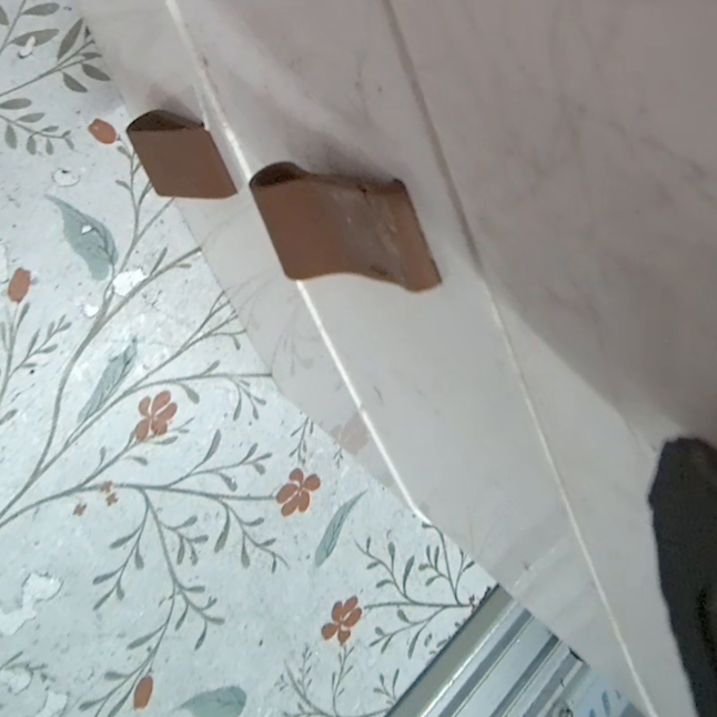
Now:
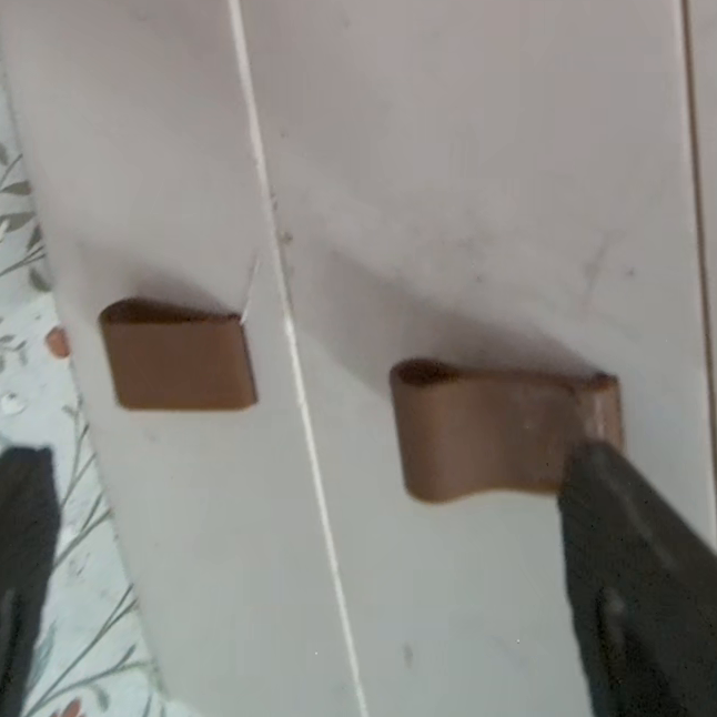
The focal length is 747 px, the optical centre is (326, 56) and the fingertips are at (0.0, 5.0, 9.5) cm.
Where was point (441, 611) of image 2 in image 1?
[381, 361]
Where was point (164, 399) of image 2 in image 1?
[176, 189]
